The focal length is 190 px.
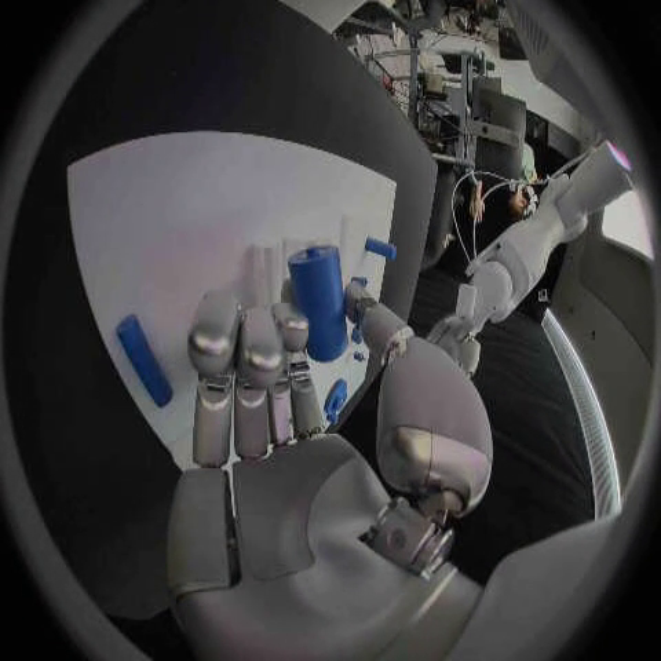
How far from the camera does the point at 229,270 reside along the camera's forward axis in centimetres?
12.1

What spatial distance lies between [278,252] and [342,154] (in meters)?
0.118

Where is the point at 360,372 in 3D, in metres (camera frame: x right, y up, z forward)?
(0.083, -0.082, 0.435)

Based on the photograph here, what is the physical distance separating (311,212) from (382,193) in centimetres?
15.4

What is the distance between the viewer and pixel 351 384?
418mm

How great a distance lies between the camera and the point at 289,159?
0.124 metres

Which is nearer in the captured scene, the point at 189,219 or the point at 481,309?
the point at 189,219

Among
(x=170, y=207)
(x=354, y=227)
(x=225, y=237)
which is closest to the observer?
(x=170, y=207)

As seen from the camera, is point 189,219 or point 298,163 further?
point 298,163

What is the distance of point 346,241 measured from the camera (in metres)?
0.212

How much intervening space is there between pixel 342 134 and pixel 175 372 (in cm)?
23.7

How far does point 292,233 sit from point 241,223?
49 mm

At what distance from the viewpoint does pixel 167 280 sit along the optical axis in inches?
3.48

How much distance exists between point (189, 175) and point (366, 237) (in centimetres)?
21.9

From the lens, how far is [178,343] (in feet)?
0.344

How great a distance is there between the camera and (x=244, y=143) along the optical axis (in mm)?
94

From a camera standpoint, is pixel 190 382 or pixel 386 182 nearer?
pixel 190 382

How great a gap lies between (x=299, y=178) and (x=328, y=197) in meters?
0.041

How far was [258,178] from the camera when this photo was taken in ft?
0.367

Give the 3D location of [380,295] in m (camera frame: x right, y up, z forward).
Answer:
(0.119, 0.059, 0.386)

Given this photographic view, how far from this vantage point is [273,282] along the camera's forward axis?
156 millimetres

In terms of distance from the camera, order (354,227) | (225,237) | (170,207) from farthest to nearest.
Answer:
(354,227), (225,237), (170,207)

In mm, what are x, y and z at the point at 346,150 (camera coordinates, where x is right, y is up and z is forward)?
(23, 161, 170)
